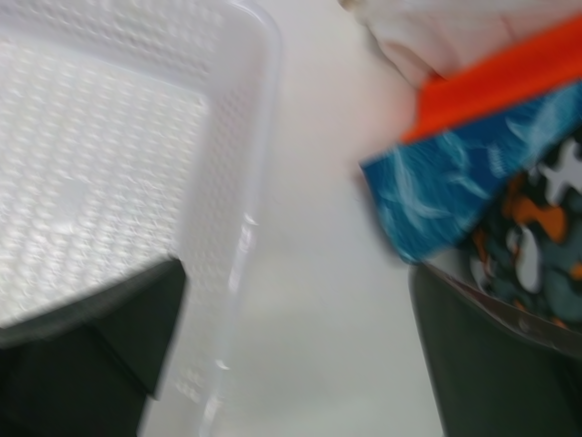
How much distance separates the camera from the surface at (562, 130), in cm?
The camera is 29.2 centimetres from the surface at (562, 130).

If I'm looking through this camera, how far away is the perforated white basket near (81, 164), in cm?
34.3 centimetres or so.

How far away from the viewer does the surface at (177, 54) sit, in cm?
I'd estimate 35.5 centimetres.

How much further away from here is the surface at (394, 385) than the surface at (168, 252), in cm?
5.8 centimetres, approximately.

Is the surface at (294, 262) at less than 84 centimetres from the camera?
yes

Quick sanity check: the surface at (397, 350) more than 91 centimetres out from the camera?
no

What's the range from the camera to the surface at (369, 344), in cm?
Roughly 41.3 centimetres.

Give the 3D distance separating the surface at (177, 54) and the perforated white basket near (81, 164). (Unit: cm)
Somewhere around 12.7 centimetres.

